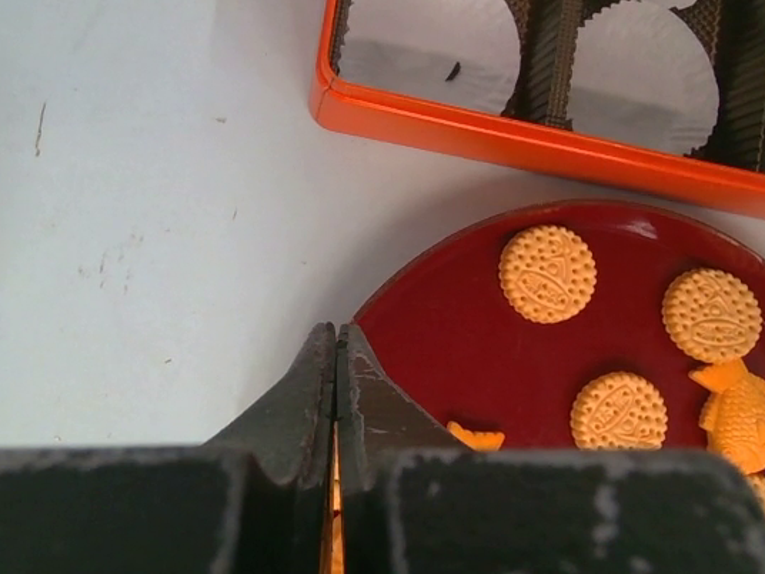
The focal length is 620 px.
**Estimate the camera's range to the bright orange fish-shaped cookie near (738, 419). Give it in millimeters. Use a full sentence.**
The z-distance from the camera to the bright orange fish-shaped cookie near (738, 419) is 301 millimeters.

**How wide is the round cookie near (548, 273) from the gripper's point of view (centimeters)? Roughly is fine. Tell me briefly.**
Edge to edge, the round cookie near (548, 273) spans 5 centimeters.

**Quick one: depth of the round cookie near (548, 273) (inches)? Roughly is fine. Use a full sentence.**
From where the picture was taken, the round cookie near (548, 273) is about 12 inches away.

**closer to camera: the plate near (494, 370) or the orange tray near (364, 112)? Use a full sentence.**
Between the plate near (494, 370) and the orange tray near (364, 112), the lens is nearest to the orange tray.

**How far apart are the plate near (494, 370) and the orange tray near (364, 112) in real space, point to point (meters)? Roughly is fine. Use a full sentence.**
The 3D distance between the plate near (494, 370) and the orange tray near (364, 112) comes to 0.14 meters.

